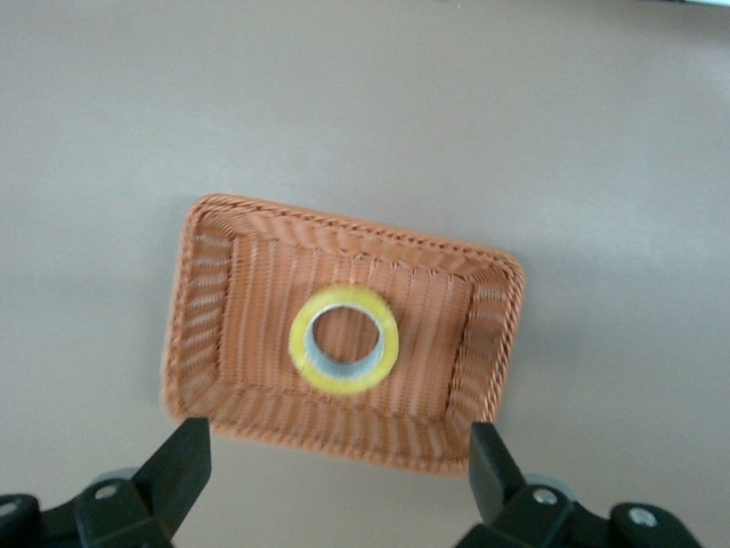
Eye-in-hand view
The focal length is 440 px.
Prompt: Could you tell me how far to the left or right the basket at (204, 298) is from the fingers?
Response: 6.5 inches to the left, more or less.

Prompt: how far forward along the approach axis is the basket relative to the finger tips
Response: Around 12.2 inches forward.

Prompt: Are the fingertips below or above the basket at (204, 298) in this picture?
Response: In the picture, the fingertips are below the basket at (204, 298).

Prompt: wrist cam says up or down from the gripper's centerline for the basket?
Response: Direction: up.

